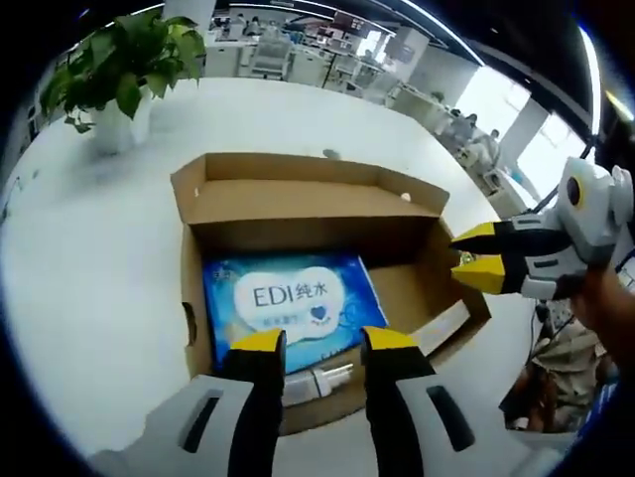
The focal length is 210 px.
Give me the depth of the cardboard shoe box at x=298, y=214. Use cm. Answer in JSON.
=> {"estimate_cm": 18.0}
What's the camera depth reading for pixel x=274, y=259? Use cm. Answer in JSON.
=> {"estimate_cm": 20.3}
How far is pixel x=218, y=246 from where the picture was taken? Use cm. Answer in JSON.
=> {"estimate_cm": 16.6}
Which of the two, pixel x=469, y=164 or pixel x=280, y=67, is further from the camera? Answer in JSON.
=> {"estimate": "pixel x=469, y=164"}
Camera distance of pixel x=338, y=381? Use cm. Answer in JSON.
=> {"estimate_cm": 15.9}
Find the depth of pixel x=150, y=173. Use cm. Answer in JSON.
=> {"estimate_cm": 24.8}
Distance of pixel x=323, y=286 from camera < 14 cm? Answer in JSON.
=> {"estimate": false}
